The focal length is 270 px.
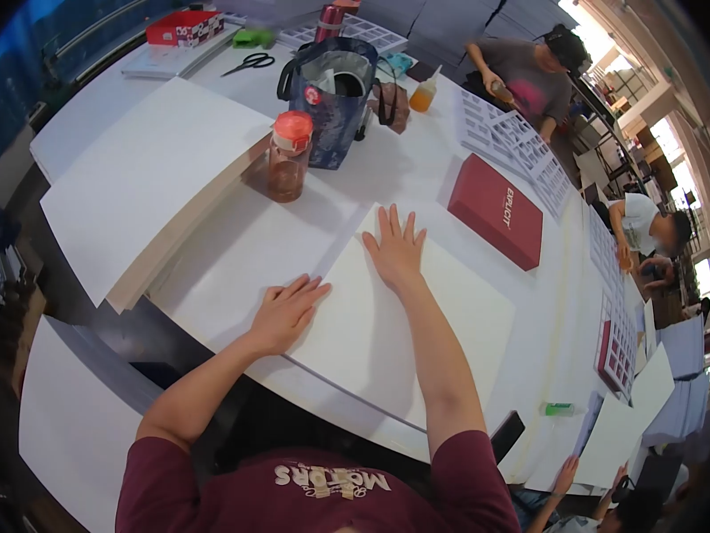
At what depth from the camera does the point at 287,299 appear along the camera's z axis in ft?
1.449

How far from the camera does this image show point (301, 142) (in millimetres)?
383

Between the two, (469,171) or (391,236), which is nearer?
(391,236)

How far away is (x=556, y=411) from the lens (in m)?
0.549

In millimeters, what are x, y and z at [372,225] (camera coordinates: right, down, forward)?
(34, -81, 537)

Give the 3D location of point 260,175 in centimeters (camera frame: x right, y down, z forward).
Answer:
(-20.0, -19.5, 53.6)

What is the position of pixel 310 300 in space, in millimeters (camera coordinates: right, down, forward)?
(-74, 55, 443)

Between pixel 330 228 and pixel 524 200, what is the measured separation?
597 mm

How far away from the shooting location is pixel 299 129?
372 millimetres

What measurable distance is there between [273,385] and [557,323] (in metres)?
0.744

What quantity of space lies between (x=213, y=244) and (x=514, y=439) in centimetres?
80.8

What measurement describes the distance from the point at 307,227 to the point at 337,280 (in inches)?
5.42

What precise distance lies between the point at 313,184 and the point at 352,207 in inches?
4.00

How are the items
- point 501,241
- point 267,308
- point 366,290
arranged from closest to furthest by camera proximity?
point 267,308, point 366,290, point 501,241

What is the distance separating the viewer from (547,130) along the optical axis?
3.161 feet

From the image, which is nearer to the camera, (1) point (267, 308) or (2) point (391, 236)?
(1) point (267, 308)

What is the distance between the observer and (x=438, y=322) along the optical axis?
1.312 ft

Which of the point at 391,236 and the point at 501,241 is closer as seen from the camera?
the point at 391,236

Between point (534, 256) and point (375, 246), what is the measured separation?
478 millimetres

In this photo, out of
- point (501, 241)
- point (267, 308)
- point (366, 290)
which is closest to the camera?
point (267, 308)

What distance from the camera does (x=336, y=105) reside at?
0.391 metres

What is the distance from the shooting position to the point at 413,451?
0.428 meters

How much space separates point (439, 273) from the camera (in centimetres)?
54.7
